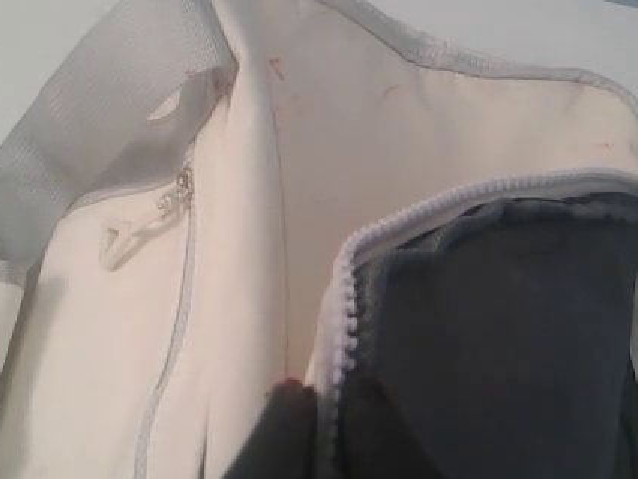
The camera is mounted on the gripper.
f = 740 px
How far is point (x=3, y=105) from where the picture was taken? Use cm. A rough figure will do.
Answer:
37 centimetres
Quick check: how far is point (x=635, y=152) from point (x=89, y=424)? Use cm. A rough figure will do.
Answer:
25 centimetres
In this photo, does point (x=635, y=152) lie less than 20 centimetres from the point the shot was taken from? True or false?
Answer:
false
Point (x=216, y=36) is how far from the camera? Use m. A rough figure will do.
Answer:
0.25 metres
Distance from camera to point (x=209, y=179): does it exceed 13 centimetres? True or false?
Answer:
true
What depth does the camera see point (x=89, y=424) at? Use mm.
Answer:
278 millimetres
